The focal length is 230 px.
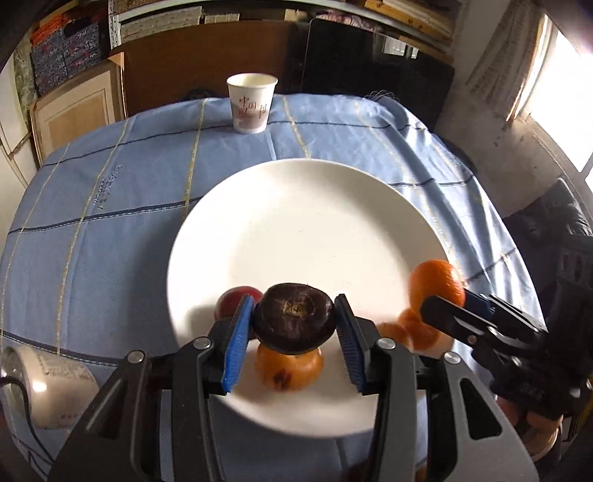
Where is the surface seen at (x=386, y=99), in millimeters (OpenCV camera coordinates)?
(243, -376, 469)

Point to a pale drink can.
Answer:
(48, 389)

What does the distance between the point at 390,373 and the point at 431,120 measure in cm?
163.0

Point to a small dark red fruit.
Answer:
[233,299]

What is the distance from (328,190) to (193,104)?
1.078 feet

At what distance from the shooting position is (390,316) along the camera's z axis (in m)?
0.189

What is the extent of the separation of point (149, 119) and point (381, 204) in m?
0.418

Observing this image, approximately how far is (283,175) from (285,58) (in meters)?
0.986

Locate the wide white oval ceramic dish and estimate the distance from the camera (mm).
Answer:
(296, 230), 224 mm

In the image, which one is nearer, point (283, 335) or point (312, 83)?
point (283, 335)

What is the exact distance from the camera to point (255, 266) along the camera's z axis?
19.8 centimetres

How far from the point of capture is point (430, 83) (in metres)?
0.924

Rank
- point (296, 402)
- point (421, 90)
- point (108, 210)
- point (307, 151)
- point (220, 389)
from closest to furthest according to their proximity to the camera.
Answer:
1. point (220, 389)
2. point (296, 402)
3. point (108, 210)
4. point (307, 151)
5. point (421, 90)

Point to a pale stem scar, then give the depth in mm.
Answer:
(292, 307), 108 mm

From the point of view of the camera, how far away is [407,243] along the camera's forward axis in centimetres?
22.7

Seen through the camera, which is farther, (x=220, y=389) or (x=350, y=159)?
(x=350, y=159)

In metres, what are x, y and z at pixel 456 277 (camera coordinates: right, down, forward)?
(0.109, 0.022, 0.123)

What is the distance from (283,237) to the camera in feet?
0.714

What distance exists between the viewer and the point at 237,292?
0.473ft

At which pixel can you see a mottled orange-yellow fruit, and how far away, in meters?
(289, 370), 0.118 meters

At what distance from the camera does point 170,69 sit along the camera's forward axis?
2.258 feet

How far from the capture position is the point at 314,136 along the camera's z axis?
1.102 feet
